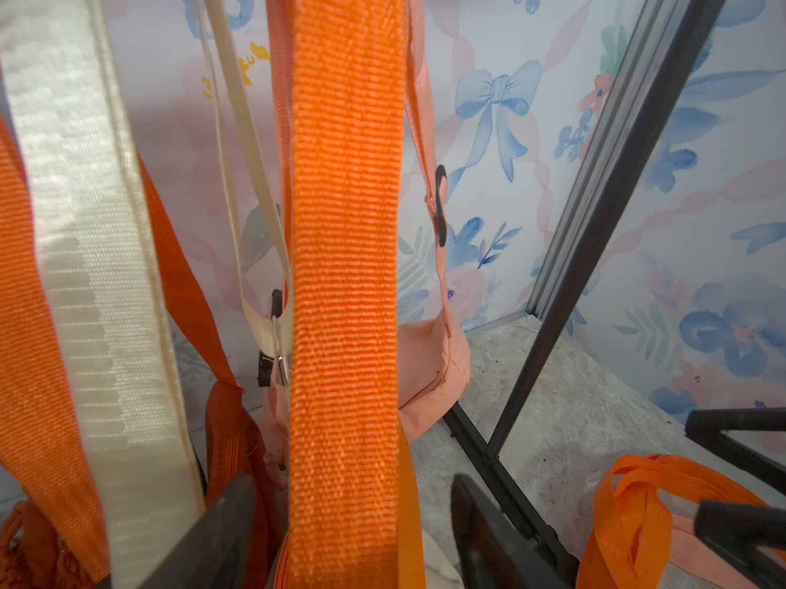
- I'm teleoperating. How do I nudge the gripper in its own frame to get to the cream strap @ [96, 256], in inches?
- You'd move 2.8 inches left, 2.2 inches up and 1.0 inches forward.
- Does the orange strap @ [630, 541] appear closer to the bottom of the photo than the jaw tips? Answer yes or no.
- Yes.
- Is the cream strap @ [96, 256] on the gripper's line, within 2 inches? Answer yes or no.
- No
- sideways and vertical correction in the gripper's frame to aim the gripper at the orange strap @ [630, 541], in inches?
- You'd move 11.5 inches right and 11.0 inches down.
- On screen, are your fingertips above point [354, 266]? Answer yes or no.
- No.
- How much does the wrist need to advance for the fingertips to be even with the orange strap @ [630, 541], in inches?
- It's 5.5 inches.
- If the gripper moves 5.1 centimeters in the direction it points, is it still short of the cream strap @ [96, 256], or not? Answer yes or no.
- No
